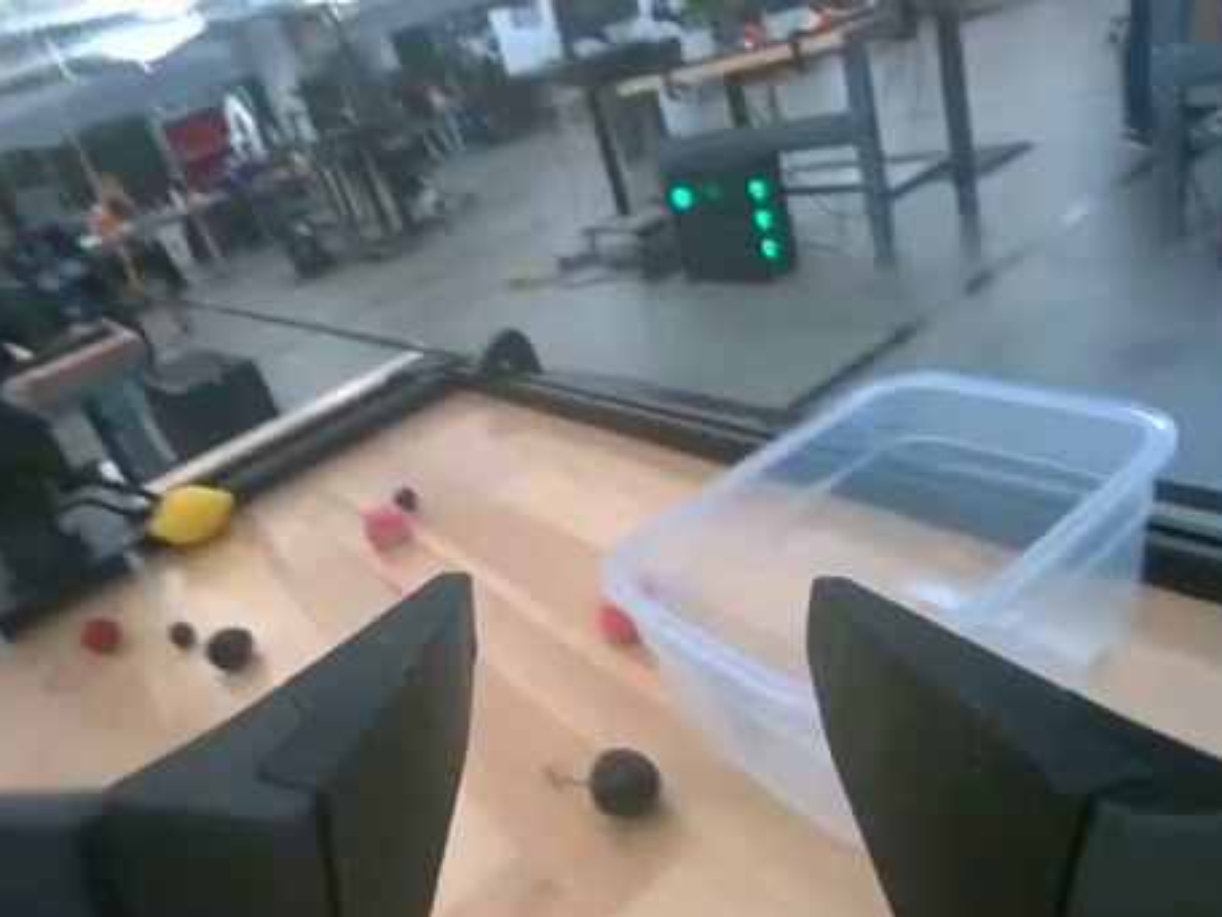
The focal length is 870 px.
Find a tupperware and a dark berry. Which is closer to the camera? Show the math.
Tupperware: at (925, 561), depth ≈ 38.1 cm
Dark berry: at (628, 781), depth ≈ 30.8 cm
Comparison: 30.8 < 38.1
Answer: dark berry
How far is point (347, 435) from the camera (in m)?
0.750
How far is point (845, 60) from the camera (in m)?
2.954
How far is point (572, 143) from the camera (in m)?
4.129
